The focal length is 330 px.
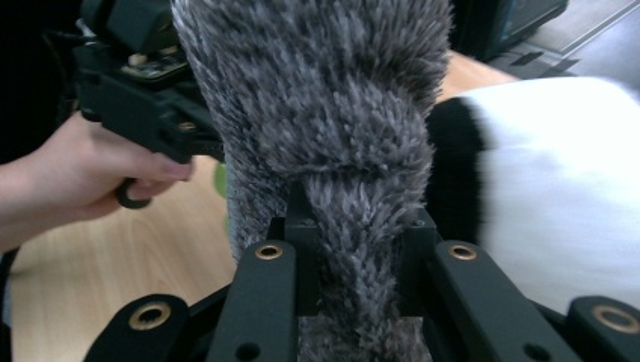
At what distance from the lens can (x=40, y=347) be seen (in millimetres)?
276

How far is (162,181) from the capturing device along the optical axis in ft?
0.69

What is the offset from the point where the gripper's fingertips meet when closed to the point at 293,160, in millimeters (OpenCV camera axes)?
(-15, -11, -34)

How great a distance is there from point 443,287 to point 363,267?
0.02m

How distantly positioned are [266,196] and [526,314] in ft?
0.21

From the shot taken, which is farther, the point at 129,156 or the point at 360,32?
the point at 129,156

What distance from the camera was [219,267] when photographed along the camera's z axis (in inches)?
11.84

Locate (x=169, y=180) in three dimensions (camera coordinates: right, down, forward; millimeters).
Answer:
(-87, 0, 191)

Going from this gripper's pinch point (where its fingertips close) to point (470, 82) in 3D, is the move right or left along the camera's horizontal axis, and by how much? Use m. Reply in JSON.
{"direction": "right", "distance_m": 0.187}

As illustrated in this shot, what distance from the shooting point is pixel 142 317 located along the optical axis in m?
0.06

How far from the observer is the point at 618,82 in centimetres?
133.0

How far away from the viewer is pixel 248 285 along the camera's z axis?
6.1cm

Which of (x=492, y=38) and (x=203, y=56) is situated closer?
(x=203, y=56)

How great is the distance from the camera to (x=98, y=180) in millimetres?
190

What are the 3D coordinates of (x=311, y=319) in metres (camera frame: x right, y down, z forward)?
(-0.002, 0.038, 0.091)

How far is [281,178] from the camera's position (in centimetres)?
8.9

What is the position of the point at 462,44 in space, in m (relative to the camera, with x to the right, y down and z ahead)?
(0.652, -0.619, 1.484)

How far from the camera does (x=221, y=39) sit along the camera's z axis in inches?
2.70

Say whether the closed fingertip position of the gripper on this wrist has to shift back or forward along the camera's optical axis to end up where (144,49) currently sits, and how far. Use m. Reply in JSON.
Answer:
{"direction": "forward", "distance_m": 0.057}

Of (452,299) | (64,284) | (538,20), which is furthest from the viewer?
(538,20)

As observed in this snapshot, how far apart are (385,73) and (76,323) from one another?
34.6cm

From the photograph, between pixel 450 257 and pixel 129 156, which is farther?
pixel 129 156

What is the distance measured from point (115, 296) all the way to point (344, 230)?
30.6cm

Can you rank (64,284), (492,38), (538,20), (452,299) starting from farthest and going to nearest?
(538,20), (492,38), (64,284), (452,299)

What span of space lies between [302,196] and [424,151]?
3.2cm

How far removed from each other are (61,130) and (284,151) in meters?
0.19

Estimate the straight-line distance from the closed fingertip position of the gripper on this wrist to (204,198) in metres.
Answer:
0.28
